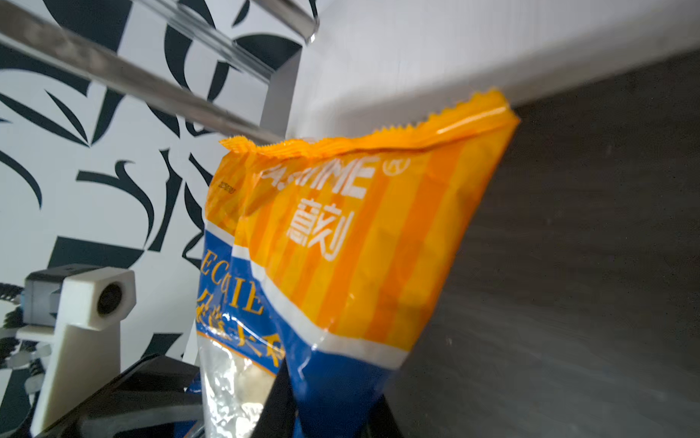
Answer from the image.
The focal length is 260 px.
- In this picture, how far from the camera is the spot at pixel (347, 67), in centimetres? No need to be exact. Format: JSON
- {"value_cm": 25}
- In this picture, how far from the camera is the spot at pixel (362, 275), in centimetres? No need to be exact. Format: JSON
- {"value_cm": 6}
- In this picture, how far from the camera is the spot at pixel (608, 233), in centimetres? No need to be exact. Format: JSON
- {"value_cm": 15}
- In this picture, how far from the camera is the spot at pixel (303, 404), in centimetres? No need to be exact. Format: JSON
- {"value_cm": 6}
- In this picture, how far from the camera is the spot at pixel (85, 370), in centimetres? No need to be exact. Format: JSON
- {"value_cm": 15}
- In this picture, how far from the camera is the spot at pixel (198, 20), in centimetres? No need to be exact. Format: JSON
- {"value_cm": 54}
